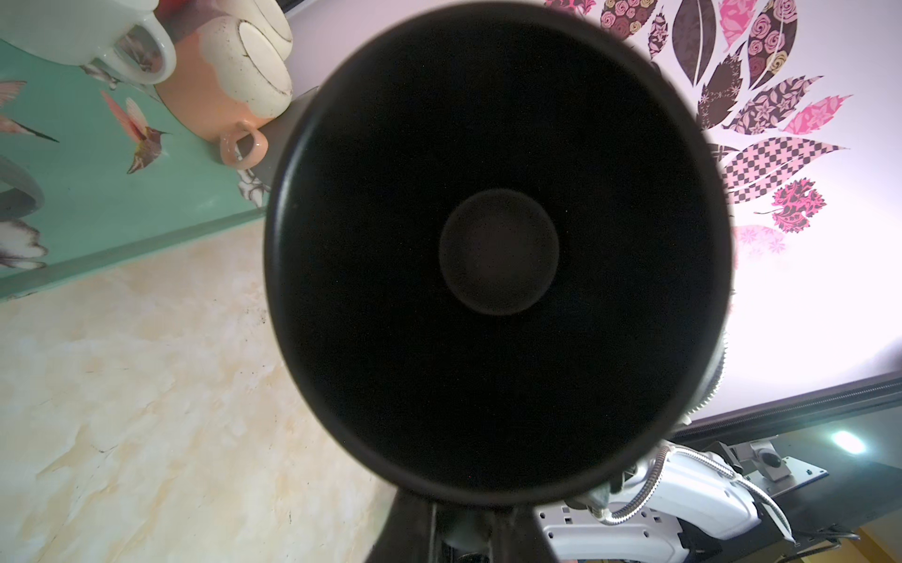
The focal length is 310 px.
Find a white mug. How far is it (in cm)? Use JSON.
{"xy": [86, 40], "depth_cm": 22.6}
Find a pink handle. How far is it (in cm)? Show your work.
Position in the image: (229, 137)
Opposite edges: (222, 160), (262, 133)
Size in the image = sqrt((262 - 222)^2 + (160 - 133)^2) = 48 px
True size ≈ 5.2 cm
Distance from the camera = focal length * true size / size in the image = 310 * 5.2 / 48 = 33.6 cm
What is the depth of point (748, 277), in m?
0.575
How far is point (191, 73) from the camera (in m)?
0.291
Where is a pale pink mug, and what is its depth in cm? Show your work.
Position in the image: (227, 90)
Opposite edges: (191, 130), (272, 45)
Size in the image = sqrt((272 - 191)^2 + (130 - 45)^2) = 117 px
True size ≈ 11.5 cm
Distance from the camera = focal length * true size / size in the image = 310 * 11.5 / 117 = 30.5 cm
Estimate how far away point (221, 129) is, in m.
0.324
